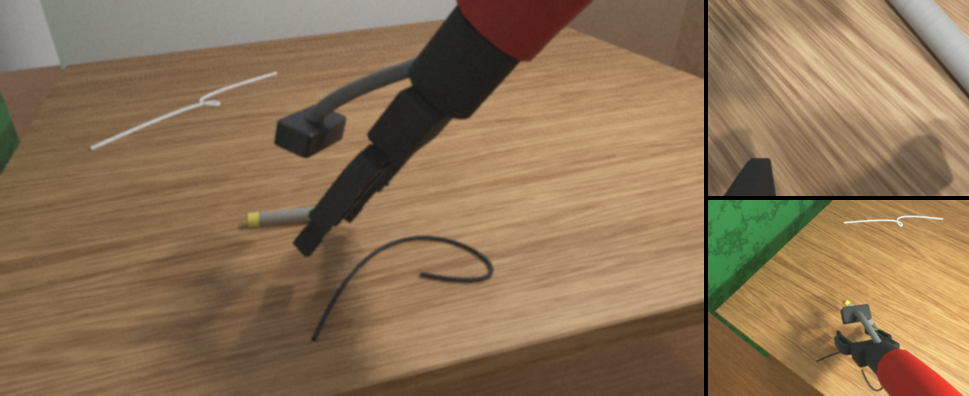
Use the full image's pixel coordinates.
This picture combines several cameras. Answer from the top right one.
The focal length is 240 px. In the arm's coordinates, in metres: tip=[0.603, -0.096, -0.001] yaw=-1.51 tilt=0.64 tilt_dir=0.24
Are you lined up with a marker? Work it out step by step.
Marker: pixel (967, 66)
Going straight down, the gripper lands at: (876, 174)
Error right in the picture ≈ 0.040 m
Error up in the picture ≈ 0.045 m
Picture right, in the arm's axes = (cos(yaw), sin(yaw)) = (cos(-1.51), sin(-1.51)) = (0.061, -0.998)
Picture up, in the arm's axes = (-sin(yaw), cos(yaw)) = (0.998, 0.061)
Move = error right * picture right + error up * picture up = 0.040 * (0.061, -0.998) + 0.045 * (0.998, 0.061) = (0.047, -0.037) m
Target = tip + move = (0.603, -0.096) + (0.047, -0.037) = (0.650, -0.133) m
Distance to move = sqrt(0.047^2 + (-0.037)^2) = 0.060 m
Lined up (within 0.02 m)? 0.060 >= 0.02, so no
